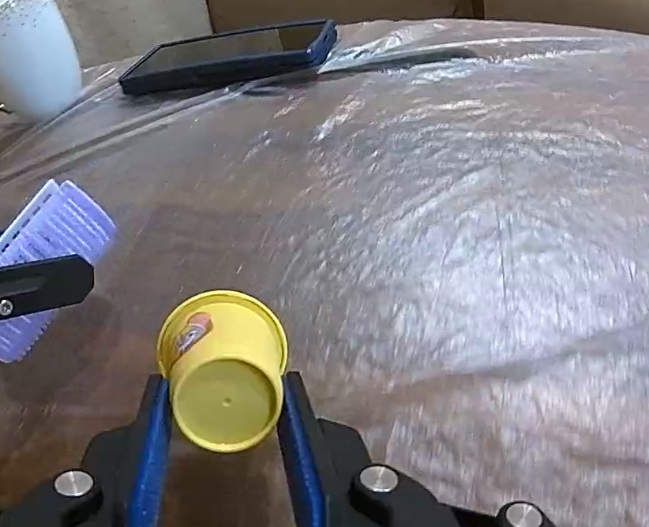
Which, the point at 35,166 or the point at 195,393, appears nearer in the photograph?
the point at 195,393

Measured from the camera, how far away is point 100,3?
1.181 m

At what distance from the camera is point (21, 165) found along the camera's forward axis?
1.005 feet

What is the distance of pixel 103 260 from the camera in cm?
21.8

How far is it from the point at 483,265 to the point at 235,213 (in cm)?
11.3

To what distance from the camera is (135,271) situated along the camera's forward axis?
0.685ft

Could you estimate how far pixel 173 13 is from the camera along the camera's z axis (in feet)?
4.546

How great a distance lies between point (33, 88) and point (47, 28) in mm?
52

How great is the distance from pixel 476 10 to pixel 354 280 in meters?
1.065

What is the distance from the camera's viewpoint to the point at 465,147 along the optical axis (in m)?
0.223

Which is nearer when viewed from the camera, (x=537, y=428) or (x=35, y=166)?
(x=537, y=428)

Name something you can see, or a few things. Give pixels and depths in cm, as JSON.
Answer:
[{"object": "small yellow plastic cup", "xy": [225, 375], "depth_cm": 10.1}, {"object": "roller", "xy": [60, 226], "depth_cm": 15.7}]

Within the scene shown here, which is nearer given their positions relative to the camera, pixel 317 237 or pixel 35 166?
pixel 317 237

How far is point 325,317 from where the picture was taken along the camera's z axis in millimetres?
175

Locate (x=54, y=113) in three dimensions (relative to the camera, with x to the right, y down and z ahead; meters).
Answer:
(-0.220, -0.129, 0.348)

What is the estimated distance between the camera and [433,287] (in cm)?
17.6

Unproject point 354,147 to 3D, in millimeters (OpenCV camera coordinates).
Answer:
(16, -57, 236)
